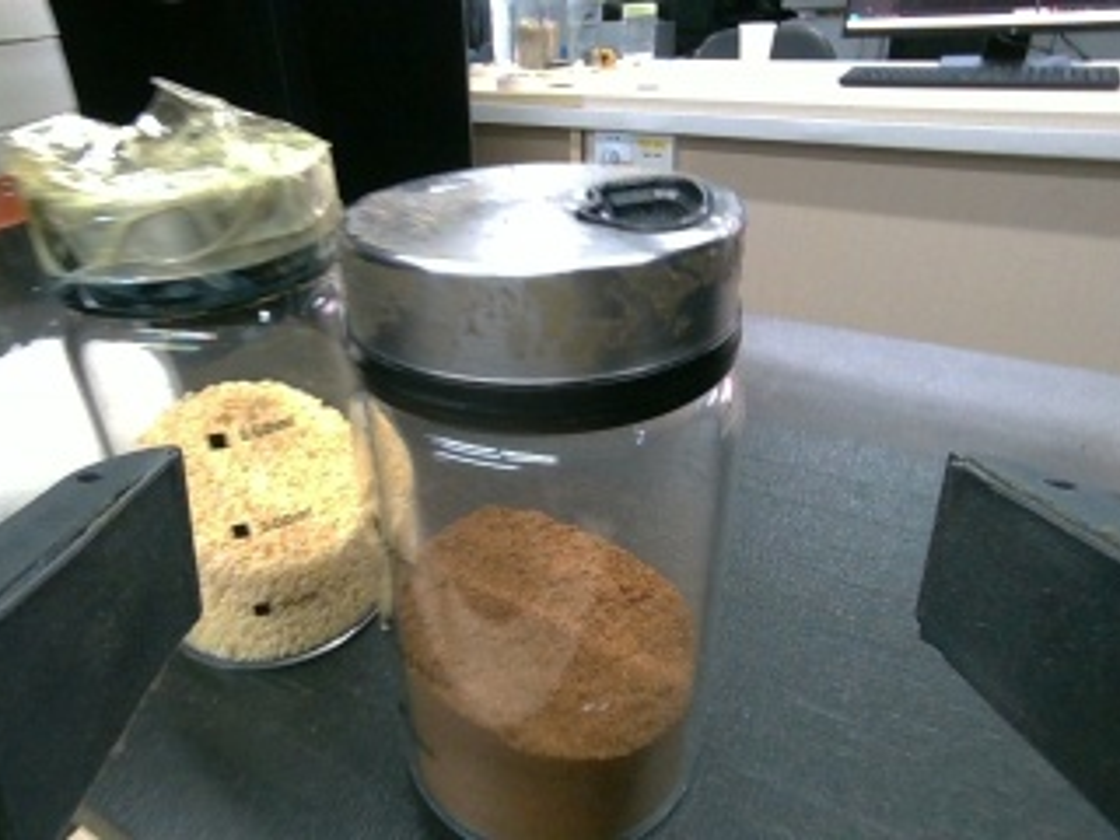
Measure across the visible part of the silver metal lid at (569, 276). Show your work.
Physical span ≈ 4.8 cm
Edges: (344, 276), (736, 276)
Span in the image = 736 − 344 = 392 px
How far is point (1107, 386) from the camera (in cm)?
183.5
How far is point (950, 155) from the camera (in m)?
1.256
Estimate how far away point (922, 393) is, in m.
1.876
